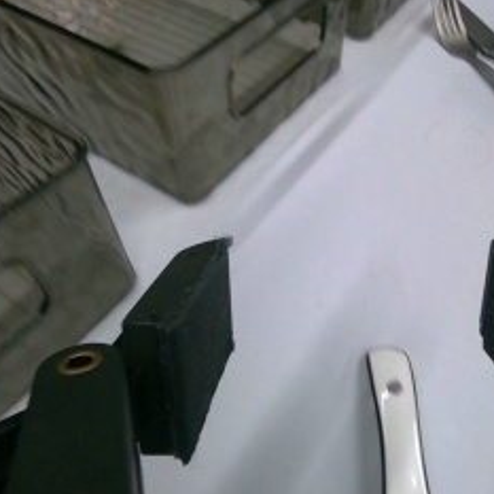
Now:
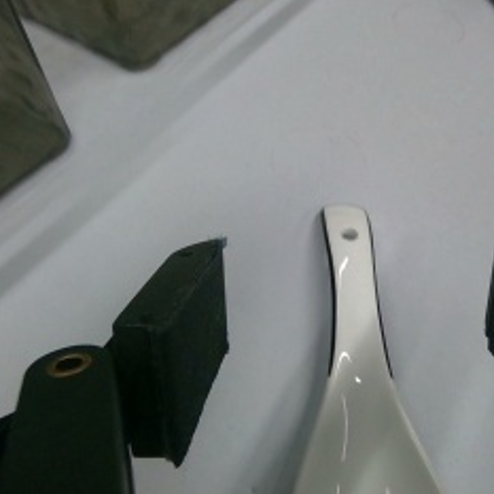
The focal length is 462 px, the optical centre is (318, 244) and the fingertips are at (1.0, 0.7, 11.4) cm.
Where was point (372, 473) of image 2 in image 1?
out of view
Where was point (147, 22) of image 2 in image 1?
[198, 152]
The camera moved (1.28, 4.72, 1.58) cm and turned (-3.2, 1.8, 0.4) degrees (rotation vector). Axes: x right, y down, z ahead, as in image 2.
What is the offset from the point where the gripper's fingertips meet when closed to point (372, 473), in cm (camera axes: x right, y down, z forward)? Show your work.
Same point in image 1: out of view, so can't triangulate
Estimated depth: about 12.5 cm
Right of the camera = (x - centre x) * depth / focal length = (372 - 318) * 12.5 / 462 = 1.5 cm
Down from the camera = (y - centre y) * depth / focal length = (473 - 244) * 12.5 / 462 = 6.2 cm
From the fingertips = (right, down, depth) - fingertips = (1.5, 6.2, 12.5) - (1.0, 0.7, 11.4) = (0.5, 5.5, 1.1) cm
Is that point where the fingertips would close? no
